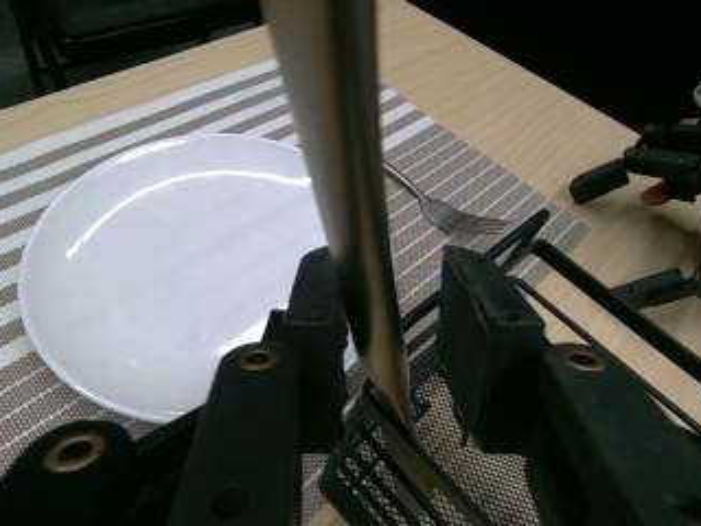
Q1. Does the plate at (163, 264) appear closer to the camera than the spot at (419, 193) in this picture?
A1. yes

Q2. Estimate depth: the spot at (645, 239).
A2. approximately 35.1 centimeters

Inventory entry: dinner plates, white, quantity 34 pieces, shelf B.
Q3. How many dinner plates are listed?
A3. 34 pieces

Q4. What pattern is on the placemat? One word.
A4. Striped

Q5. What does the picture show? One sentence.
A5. A black gripper is around an upright metal utensil above a black wire rack, with a white plate and a fork on a striped placemat on a wooden table.

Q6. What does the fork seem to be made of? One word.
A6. Metal

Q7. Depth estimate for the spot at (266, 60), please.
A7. approximately 42.7 centimeters

